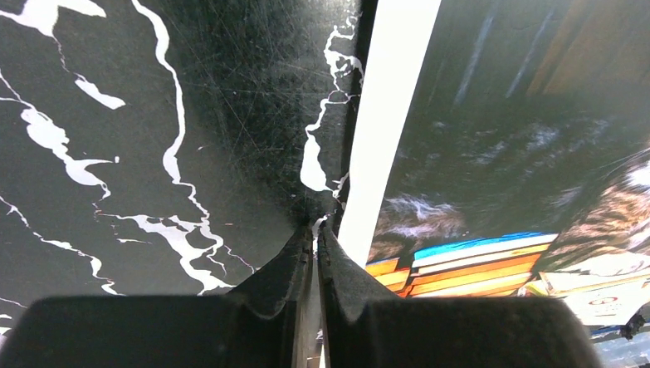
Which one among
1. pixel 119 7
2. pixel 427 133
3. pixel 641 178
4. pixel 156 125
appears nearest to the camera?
pixel 119 7

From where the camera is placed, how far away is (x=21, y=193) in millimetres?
104

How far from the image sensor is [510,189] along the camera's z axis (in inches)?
6.03

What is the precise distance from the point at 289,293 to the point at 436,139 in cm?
7.4

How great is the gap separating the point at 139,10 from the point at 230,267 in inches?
4.32

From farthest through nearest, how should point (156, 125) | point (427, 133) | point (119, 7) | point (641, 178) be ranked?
1. point (641, 178)
2. point (427, 133)
3. point (156, 125)
4. point (119, 7)

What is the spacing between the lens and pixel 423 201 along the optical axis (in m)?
0.148

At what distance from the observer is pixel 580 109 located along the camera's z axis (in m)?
0.123

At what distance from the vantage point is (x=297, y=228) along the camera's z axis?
0.145 metres

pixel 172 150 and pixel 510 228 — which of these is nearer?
pixel 172 150

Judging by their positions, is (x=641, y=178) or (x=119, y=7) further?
(x=641, y=178)

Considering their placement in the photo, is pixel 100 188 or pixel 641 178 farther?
pixel 641 178

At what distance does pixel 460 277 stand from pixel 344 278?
151 millimetres

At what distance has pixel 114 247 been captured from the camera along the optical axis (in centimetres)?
13.2

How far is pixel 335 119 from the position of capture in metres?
0.107

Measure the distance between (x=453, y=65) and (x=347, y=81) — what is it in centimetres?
3.0

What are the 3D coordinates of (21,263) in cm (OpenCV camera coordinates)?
(-11.1, 2.9, 12.7)

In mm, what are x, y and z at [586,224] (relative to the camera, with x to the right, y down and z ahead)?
(141, 22, 193)

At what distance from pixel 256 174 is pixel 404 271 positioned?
110 millimetres

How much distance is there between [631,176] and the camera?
0.535 ft

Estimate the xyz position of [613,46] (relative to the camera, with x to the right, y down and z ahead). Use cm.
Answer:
(8.4, -4.0, 10.5)

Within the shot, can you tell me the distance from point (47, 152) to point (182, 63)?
47 millimetres

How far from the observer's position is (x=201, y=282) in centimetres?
16.2
